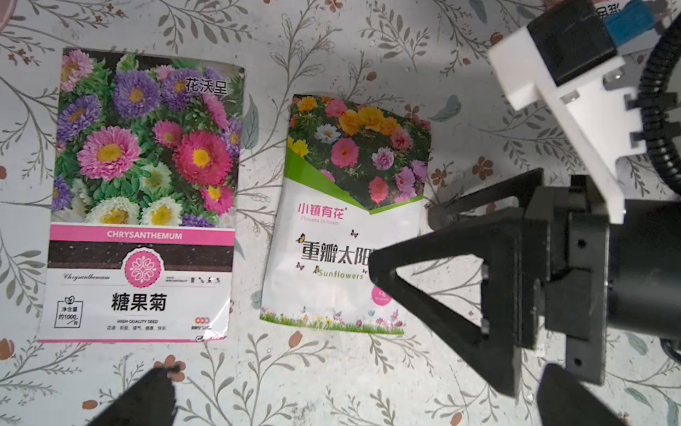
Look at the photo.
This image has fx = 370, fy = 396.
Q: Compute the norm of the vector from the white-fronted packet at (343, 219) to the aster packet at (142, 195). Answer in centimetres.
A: 13.5 cm.
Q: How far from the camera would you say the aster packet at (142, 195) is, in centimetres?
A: 24.5 cm.
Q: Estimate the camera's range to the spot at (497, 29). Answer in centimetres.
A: 27.4 cm.
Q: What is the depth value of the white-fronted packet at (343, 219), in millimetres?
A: 263 mm.
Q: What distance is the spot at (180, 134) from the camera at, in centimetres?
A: 24.6 cm.
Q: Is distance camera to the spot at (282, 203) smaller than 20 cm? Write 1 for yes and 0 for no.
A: 0
